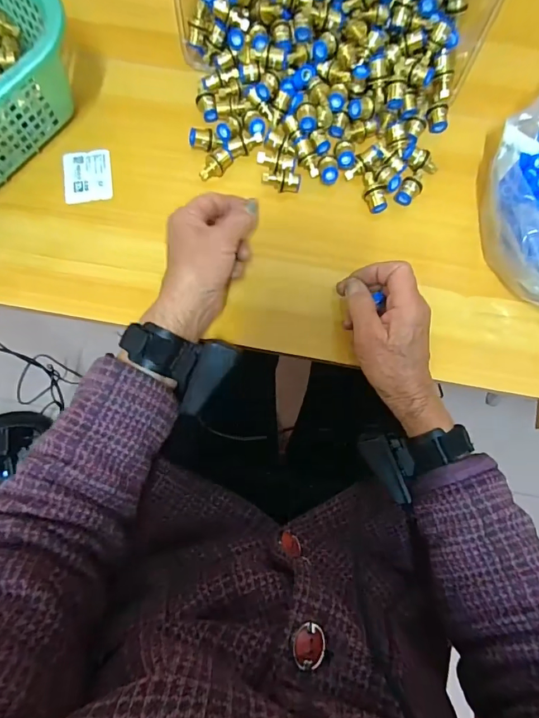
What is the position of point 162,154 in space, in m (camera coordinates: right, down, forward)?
(-0.114, -0.218, 0.459)

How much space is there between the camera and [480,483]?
1.069ft

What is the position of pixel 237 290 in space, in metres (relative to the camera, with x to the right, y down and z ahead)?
(-0.032, -0.068, 0.424)

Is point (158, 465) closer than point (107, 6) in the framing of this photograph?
Yes

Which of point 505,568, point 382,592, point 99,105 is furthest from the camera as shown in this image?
point 99,105

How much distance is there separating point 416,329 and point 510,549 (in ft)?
0.600

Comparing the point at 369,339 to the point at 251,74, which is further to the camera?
the point at 251,74

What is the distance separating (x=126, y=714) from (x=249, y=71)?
527 millimetres

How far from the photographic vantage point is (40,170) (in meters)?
0.457

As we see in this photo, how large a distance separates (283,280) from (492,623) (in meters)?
0.342

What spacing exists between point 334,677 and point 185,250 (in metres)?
0.329

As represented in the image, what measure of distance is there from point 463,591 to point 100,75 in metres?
0.617

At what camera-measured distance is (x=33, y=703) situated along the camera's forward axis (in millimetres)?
221

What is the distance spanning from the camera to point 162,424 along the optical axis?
0.354m

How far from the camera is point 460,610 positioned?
0.314 metres

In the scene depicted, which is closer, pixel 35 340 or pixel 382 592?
pixel 382 592

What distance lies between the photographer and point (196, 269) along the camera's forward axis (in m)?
0.350

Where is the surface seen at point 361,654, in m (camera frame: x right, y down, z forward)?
(0.061, 0.196, 0.268)

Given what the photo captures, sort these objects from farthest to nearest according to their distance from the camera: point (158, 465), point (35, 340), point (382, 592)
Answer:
point (35, 340) > point (158, 465) > point (382, 592)

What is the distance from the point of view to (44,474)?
308mm

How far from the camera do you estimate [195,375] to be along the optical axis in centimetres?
35.9

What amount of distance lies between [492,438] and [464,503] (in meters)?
0.660

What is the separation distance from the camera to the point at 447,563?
0.328 metres
